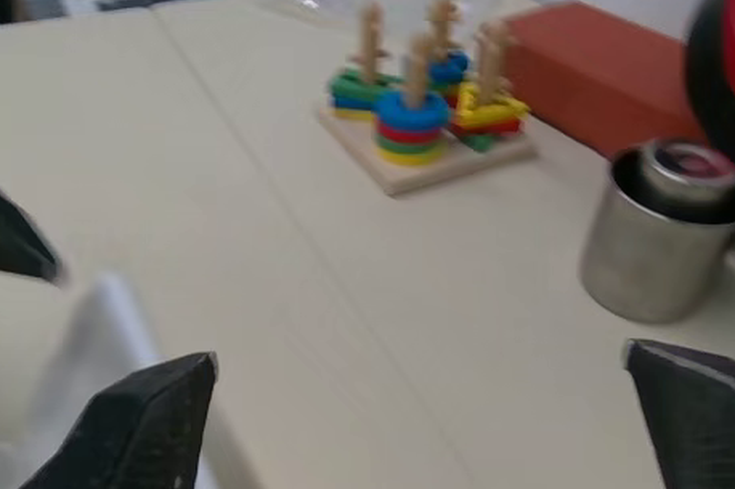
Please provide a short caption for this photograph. Tabletop viewed from a robotic gripper
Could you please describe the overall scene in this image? The image shows a pale tabletop with a wooden peg toy holding stacked colourful shapes, a reddish-brown block-like object behind it, and a metal cup with a can inside it on the right. Dark gripper fingers appear at the lower edges, and a blurry white item lies at the lower left. The picture is somewhat blurred.
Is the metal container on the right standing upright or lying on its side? The metal container is standing upright.
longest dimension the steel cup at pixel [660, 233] 4 in
